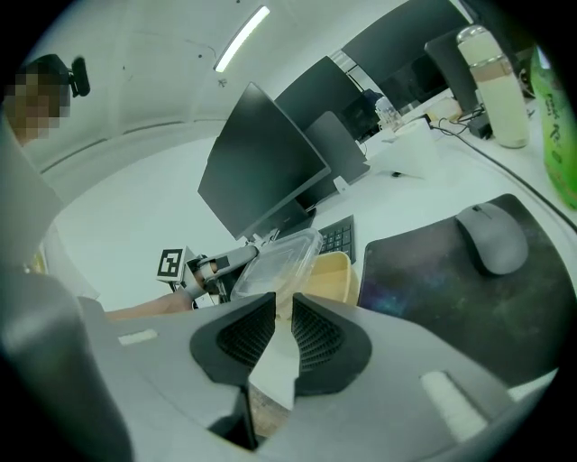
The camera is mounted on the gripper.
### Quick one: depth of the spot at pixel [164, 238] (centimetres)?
around 123.4 centimetres

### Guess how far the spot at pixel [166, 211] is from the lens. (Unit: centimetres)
around 133.7 centimetres

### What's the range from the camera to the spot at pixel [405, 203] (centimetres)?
around 21.1 centimetres

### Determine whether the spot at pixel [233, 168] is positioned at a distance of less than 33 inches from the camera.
yep

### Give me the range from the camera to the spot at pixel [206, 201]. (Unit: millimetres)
around 582 millimetres

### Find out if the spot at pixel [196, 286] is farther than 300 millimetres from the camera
nope

